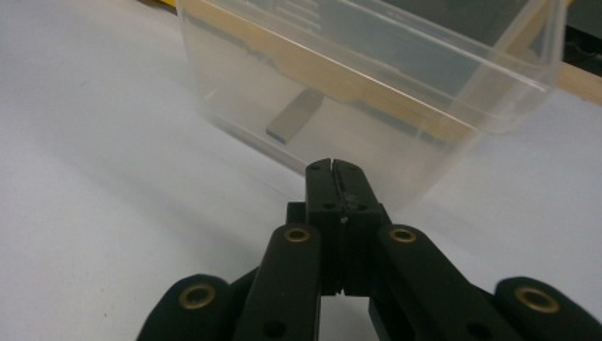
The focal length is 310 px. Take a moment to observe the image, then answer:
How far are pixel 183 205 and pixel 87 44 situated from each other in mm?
138

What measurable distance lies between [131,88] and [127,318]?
0.422ft

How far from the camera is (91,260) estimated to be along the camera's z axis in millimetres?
126

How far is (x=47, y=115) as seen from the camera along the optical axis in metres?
0.162

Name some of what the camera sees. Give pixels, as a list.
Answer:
- clear plastic drawer [369,91]

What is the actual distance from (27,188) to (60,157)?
0.064 ft

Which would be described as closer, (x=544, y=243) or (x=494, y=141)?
(x=544, y=243)

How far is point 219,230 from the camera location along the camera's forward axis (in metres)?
0.142

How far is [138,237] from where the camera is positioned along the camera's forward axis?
0.134 metres

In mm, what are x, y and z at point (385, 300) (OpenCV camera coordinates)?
(20, 30, 72)

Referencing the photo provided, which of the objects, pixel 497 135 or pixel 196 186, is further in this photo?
pixel 497 135

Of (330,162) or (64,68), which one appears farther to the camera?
(64,68)

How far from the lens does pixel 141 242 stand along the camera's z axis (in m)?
0.133

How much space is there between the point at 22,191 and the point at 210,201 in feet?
0.272

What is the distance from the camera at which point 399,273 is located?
0.203 ft

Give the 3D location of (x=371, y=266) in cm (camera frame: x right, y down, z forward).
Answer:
(1.8, 2.4, 7.8)

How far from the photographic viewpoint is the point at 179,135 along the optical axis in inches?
6.64

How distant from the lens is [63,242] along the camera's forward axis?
12.8cm
